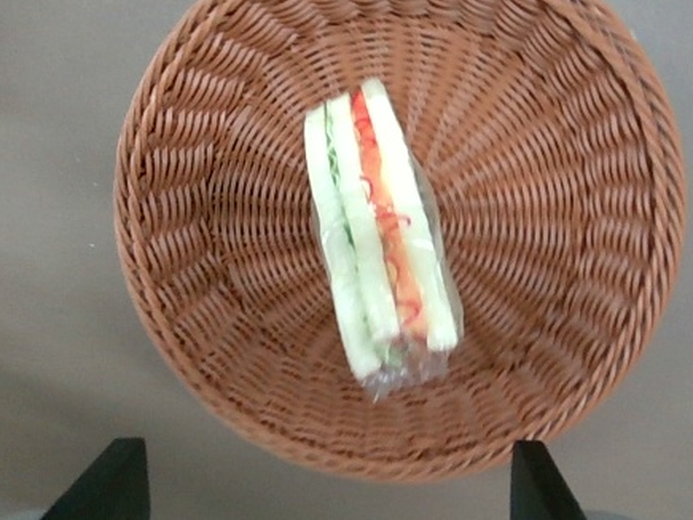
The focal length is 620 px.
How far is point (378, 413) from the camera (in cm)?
37.6
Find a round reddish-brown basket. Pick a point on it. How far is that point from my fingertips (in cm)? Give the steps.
Where the fingertips would meet: at (334, 449), depth ≈ 16.3 cm
Round reddish-brown basket: at (537, 118), depth ≈ 33.9 cm
Ahead = object depth − fingertip depth = 33.9 − 16.3 = 17.6 cm
Right of the fingertips ≈ 9.9 cm
Down from the fingertips ≈ -12.5 cm
Total distance = √(ahead² + right² + down²) = √(17.6² + 9.9² + (-12.5)²) = 23.7 cm
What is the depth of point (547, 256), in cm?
35.8
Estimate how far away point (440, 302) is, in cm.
26.1
